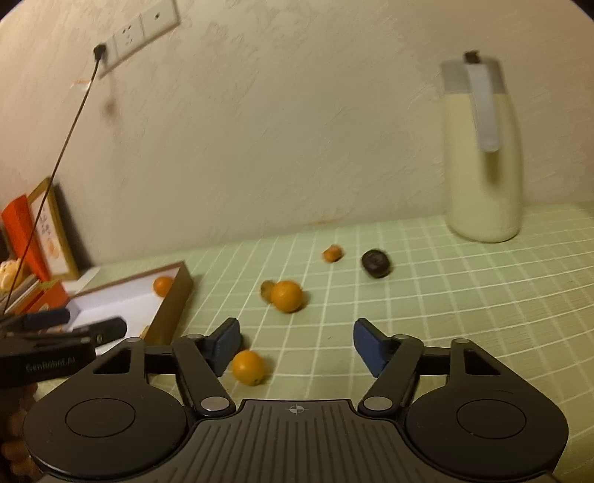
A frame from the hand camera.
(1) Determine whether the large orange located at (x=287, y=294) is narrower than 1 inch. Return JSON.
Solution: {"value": false}
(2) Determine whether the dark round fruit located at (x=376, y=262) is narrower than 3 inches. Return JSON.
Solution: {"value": true}
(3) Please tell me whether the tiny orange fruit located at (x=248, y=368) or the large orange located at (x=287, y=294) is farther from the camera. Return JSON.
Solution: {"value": "large orange"}
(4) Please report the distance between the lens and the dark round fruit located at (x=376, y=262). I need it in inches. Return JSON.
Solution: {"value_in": 13.6}
